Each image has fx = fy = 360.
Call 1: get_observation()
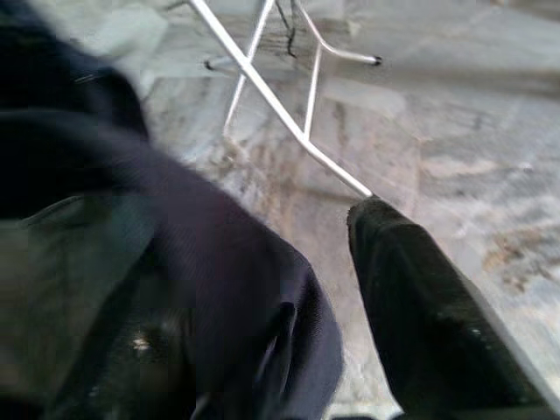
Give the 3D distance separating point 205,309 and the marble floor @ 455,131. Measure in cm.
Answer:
112 cm
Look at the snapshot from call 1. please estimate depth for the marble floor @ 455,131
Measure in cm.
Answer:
103 cm
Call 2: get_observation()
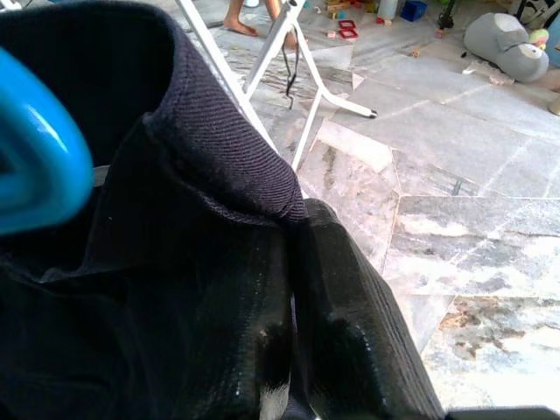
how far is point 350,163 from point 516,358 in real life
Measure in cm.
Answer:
68 cm
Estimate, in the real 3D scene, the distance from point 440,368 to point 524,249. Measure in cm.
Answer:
44 cm
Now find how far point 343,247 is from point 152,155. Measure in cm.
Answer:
4 cm
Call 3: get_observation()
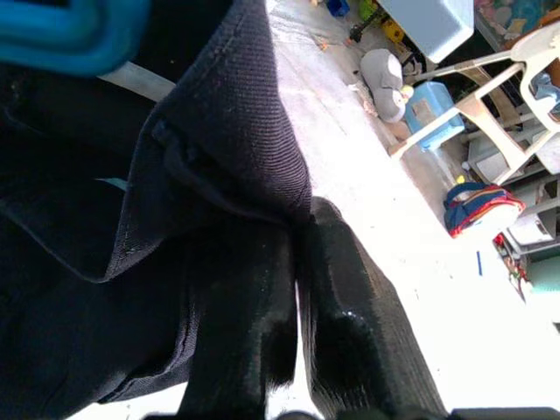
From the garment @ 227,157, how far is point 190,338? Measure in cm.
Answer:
6 cm
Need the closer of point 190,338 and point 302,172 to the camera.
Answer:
point 302,172
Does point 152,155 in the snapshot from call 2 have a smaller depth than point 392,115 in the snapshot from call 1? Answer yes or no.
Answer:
yes
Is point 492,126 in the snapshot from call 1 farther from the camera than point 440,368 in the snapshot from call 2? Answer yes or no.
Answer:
yes
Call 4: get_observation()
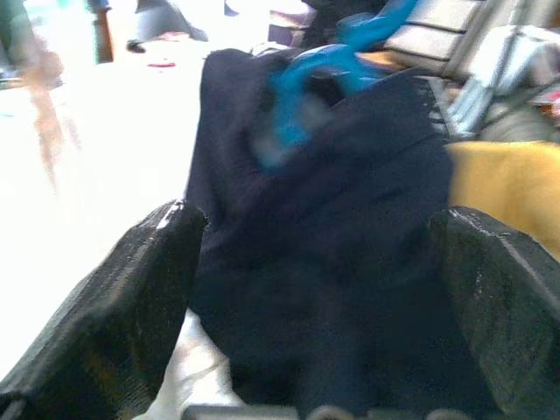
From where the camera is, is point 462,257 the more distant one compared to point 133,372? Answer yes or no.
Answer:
yes
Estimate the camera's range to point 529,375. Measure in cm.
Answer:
7 cm
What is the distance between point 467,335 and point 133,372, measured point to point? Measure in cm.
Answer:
7 cm
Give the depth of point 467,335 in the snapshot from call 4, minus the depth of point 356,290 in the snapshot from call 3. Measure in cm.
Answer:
2 cm
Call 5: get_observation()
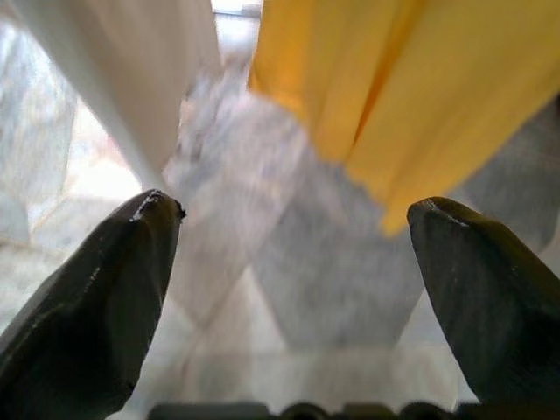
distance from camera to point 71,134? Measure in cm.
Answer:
82 cm
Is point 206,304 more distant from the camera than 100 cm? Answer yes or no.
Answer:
no
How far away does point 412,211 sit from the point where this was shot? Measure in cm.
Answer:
10 cm
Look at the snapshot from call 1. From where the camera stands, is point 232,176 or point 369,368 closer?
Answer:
point 369,368
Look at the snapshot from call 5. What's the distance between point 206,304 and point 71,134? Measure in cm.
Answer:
51 cm
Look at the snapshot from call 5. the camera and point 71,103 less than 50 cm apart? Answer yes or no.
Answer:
no
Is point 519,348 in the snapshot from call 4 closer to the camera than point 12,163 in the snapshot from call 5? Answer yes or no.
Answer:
yes
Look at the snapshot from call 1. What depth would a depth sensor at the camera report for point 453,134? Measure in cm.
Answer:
102 cm
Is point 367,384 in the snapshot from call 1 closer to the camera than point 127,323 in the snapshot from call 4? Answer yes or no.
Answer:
no
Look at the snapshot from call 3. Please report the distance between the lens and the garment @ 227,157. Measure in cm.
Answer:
6 cm
